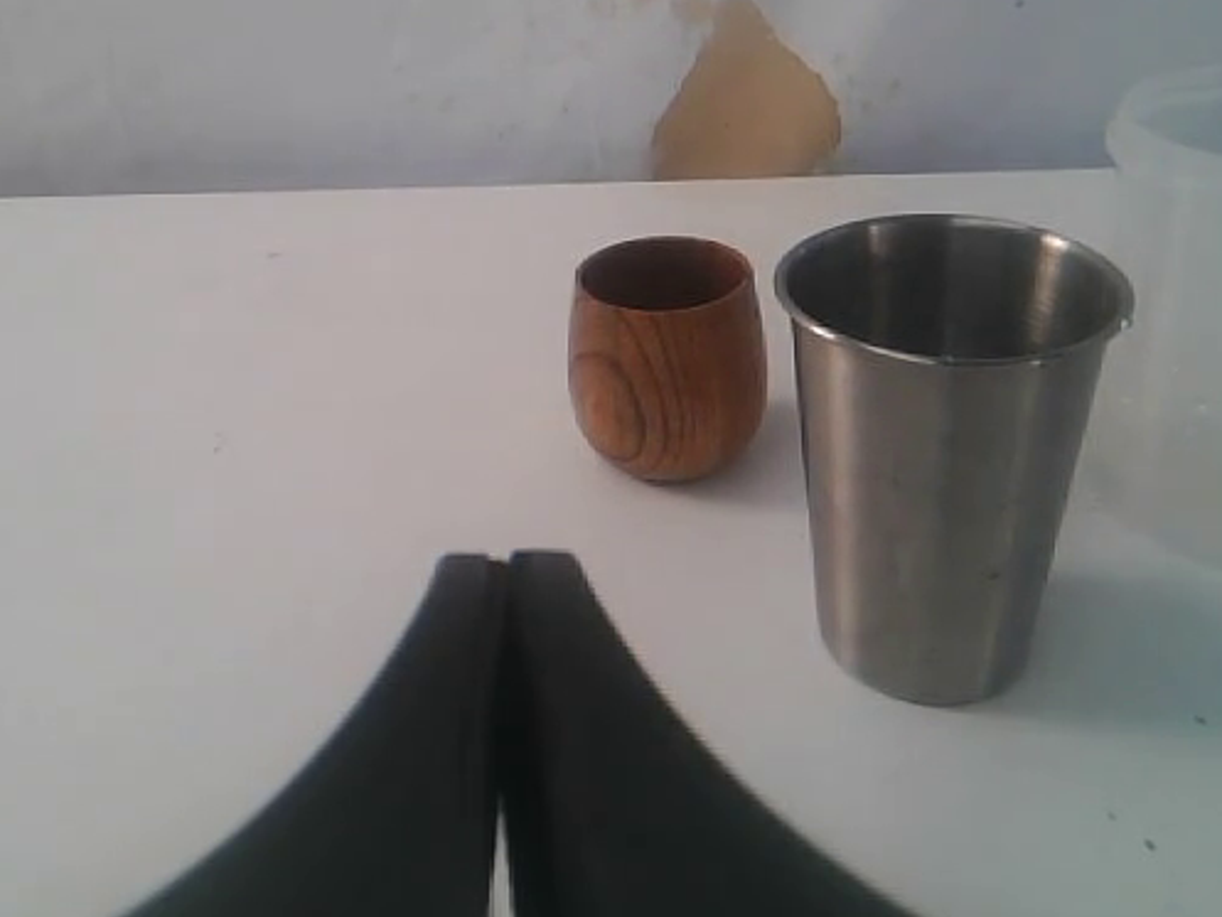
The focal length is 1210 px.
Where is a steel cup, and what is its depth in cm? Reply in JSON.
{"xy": [942, 451], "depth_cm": 30.4}
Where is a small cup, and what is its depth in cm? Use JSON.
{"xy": [667, 357], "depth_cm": 42.1}
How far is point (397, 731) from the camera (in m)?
0.082
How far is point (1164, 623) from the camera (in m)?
0.376
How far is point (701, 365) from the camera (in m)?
0.423
